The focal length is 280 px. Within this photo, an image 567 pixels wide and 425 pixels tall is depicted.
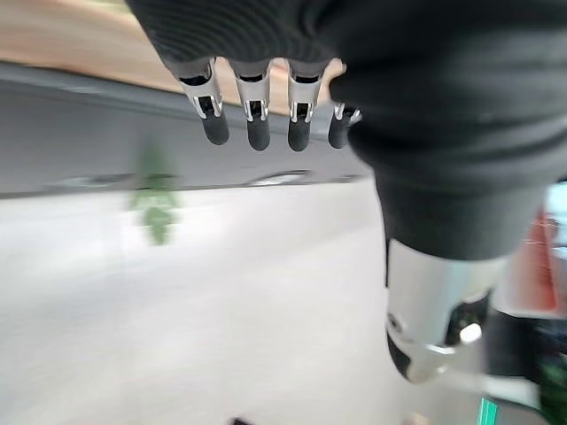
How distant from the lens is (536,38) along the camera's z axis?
0.045 meters

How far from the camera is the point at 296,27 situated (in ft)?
0.206

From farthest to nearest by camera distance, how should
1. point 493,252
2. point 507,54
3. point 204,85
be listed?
1. point 204,85
2. point 493,252
3. point 507,54

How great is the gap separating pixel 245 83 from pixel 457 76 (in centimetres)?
11.5

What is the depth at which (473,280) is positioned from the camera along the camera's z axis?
0.072 meters

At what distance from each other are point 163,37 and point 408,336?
113mm

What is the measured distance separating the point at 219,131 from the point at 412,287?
5.28 inches

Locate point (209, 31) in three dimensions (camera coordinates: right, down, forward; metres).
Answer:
(-0.020, -0.050, 0.071)

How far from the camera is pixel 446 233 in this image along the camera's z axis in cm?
6.7

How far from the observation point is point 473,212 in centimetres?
6.2

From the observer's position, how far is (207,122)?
0.154 m

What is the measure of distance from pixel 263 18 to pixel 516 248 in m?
0.082

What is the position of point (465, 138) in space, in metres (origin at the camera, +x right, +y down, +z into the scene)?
(0.034, -0.018, 0.054)

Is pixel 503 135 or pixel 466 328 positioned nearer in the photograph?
pixel 503 135

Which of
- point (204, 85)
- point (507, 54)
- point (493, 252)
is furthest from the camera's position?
point (204, 85)

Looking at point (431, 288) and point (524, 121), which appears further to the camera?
point (431, 288)

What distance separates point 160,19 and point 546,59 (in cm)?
8.2

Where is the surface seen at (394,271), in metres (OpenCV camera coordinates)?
(0.032, 0.013, 0.084)

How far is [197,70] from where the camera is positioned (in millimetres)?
98

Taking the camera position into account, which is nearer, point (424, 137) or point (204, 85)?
point (424, 137)

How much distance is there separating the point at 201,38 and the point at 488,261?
0.093m

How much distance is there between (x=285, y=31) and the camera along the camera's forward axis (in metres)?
0.065

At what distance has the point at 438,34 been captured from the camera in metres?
0.048
